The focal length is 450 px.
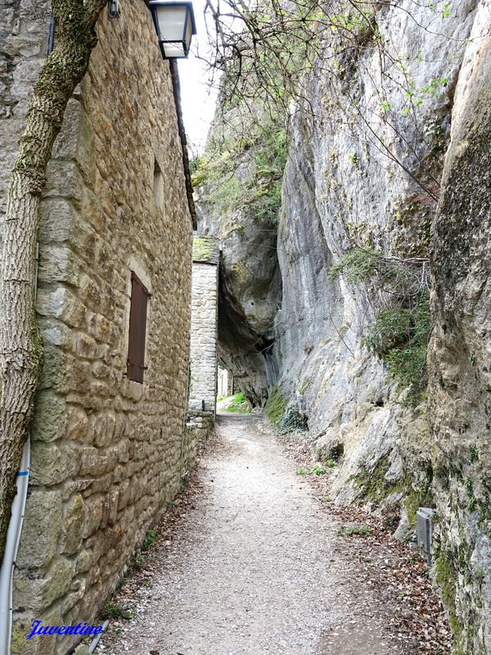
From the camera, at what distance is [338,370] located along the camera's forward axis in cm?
1024

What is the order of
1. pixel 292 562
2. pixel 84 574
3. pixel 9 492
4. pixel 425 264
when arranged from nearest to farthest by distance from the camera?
1. pixel 9 492
2. pixel 84 574
3. pixel 292 562
4. pixel 425 264

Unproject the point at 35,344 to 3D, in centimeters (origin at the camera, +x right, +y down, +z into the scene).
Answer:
(-114, 9, 244)

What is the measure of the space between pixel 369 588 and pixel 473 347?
2603 millimetres

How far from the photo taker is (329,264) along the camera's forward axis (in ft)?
38.0

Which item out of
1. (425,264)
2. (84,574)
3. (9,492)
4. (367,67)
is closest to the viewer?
(9,492)

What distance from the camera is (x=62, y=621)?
2576 mm

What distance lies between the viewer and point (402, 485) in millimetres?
5402

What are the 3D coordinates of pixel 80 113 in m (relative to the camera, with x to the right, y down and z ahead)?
(-1.03, -1.34, 2.81)

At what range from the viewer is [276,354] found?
54.8 feet

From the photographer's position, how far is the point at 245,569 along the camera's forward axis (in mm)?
4383

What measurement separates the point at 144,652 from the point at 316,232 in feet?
33.9

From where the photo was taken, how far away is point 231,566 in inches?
175

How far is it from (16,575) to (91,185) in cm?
234

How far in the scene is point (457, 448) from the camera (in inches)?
111

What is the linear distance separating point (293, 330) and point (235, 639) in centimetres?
1148

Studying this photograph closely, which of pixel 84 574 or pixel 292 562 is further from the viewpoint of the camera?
pixel 292 562

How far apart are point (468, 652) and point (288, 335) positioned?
12.5 meters

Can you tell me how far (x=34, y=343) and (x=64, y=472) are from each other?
77 cm

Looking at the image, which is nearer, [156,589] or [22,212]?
[22,212]

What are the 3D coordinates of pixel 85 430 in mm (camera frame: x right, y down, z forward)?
(-1040, 667, 2916)

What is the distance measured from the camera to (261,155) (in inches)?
595

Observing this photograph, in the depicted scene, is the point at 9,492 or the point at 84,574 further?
the point at 84,574
